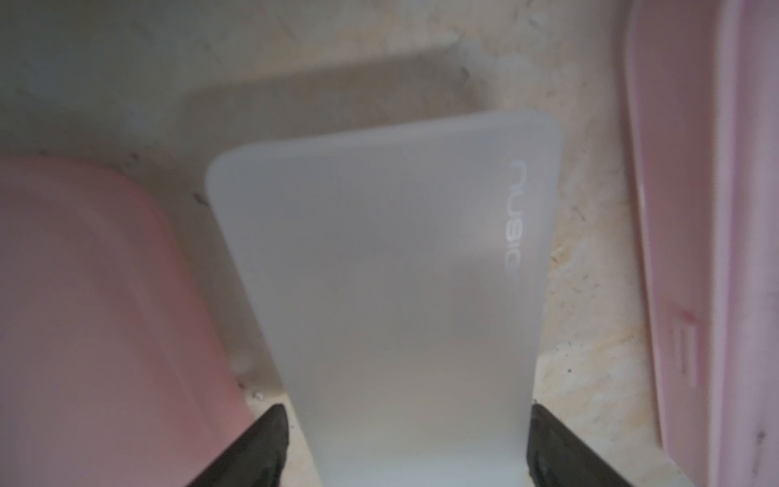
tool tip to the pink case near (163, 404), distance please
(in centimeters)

7.9 centimeters.

